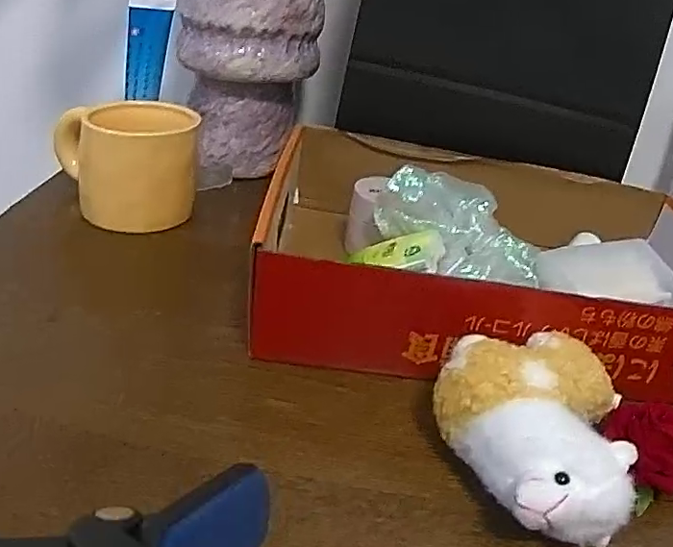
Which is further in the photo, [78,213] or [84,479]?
[78,213]

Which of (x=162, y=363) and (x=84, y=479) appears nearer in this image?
(x=84, y=479)

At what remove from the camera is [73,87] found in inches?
30.10

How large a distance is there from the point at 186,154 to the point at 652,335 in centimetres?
35.4

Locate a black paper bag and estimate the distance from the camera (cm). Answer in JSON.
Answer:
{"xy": [514, 2], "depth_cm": 54.6}

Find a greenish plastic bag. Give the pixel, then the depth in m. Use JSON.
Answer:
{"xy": [462, 223], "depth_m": 0.493}

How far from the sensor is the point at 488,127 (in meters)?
0.591

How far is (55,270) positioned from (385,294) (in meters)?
0.238

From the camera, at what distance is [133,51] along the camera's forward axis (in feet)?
2.086

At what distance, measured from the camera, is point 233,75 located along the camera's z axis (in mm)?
600

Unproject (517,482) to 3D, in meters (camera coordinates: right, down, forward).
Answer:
(0.076, 0.090, 0.292)

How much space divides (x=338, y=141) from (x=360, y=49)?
0.081 m

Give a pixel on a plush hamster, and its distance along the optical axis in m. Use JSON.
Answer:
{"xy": [533, 435], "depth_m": 0.301}

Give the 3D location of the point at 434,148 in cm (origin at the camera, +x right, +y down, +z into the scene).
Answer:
(8.2, -10.7, 60.6)

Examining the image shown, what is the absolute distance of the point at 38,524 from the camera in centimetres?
28.1

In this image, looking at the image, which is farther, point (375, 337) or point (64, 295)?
point (64, 295)

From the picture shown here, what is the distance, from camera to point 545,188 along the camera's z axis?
0.589 m

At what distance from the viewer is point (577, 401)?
343 millimetres

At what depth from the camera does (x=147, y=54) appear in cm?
63.7

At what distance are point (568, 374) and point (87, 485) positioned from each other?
24.0cm

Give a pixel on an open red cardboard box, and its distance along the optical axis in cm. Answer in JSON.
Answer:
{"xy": [351, 320], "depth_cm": 39.2}

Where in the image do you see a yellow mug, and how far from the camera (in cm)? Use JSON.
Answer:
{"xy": [135, 166], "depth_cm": 50.9}
